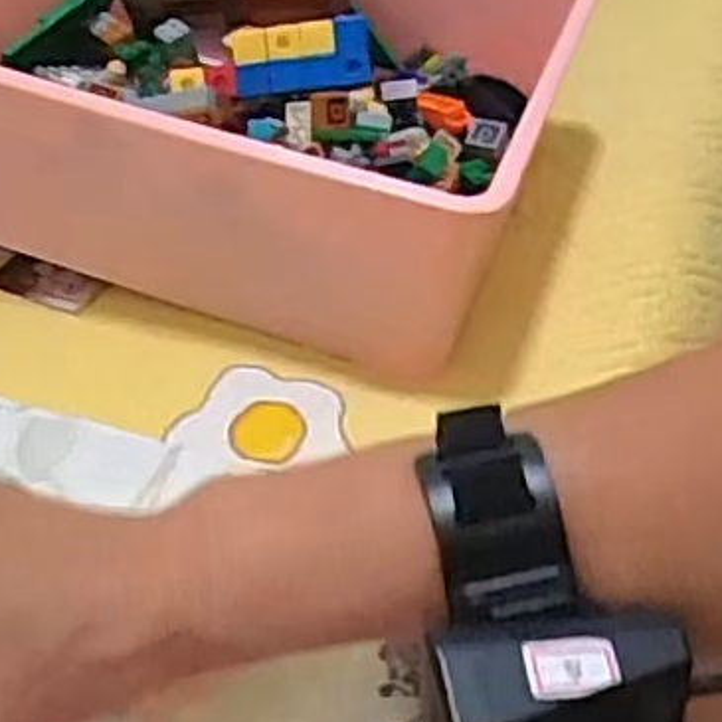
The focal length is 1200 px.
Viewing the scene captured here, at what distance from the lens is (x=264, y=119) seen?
0.55 meters

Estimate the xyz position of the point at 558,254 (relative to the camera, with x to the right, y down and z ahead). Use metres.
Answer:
(0.099, -0.055, 0.615)

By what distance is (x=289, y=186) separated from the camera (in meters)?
0.48

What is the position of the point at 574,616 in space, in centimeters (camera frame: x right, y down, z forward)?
(5.7, 6.8, 34.0)

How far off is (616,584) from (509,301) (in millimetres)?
267

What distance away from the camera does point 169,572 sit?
34.1 centimetres

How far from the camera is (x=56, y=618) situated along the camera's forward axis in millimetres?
325

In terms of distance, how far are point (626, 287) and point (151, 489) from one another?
10.17 inches

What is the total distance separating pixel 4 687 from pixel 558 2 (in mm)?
473

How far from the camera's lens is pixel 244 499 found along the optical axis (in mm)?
361

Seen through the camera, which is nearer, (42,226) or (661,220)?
(42,226)

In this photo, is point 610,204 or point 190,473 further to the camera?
point 610,204

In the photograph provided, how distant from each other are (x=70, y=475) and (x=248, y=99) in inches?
7.59

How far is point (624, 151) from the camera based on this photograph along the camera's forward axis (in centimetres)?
67.5

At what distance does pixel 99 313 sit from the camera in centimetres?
56.4

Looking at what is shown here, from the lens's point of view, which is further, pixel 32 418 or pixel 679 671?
pixel 32 418

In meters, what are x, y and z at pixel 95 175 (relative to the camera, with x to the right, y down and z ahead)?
(-0.116, -0.081, 0.515)

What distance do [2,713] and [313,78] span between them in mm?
339

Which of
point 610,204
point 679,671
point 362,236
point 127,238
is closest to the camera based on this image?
point 679,671

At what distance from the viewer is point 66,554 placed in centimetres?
33.3

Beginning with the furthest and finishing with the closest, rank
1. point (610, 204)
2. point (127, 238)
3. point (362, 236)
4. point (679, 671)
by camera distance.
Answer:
point (610, 204)
point (127, 238)
point (362, 236)
point (679, 671)

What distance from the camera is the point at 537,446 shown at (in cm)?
36.0

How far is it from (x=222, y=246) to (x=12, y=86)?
0.11m
